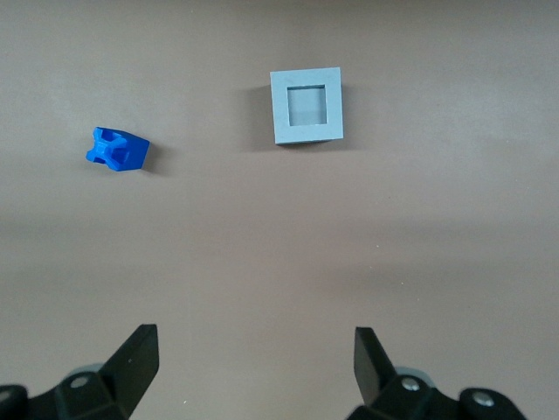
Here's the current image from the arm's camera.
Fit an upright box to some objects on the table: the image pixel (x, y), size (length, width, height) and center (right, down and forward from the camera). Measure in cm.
blue plastic block: [120, 150]; [5.1, 4.9, 8.6]; [-22.0, -8.5, 47.2] cm

